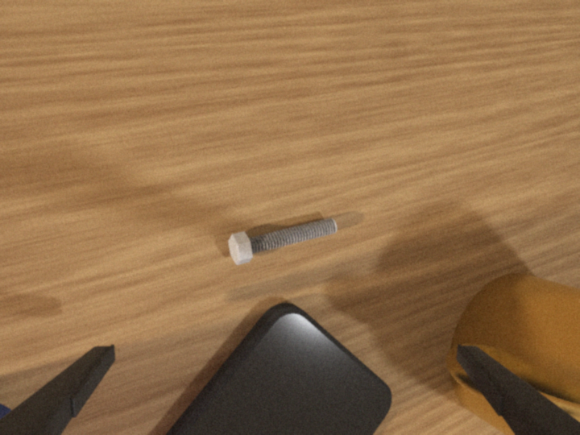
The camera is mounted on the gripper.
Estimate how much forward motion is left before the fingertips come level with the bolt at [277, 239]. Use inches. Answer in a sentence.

The forward distance from the fingertips along the gripper's pointing direction to the bolt at [277, 239] is 1.4 in.

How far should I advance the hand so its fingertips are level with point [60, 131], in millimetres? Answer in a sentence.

Point [60, 131] lies ahead of the gripper tips, along the gripper axis, by 19 mm.

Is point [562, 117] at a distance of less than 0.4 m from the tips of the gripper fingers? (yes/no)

Yes

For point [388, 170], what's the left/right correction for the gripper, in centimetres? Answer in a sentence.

The TCP must translate sideways to align with point [388, 170], by 4.1 cm to the right.

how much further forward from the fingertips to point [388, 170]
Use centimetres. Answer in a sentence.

To be level with point [388, 170], the gripper must still advance 6.4 cm.

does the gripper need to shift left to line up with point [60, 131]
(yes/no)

Yes

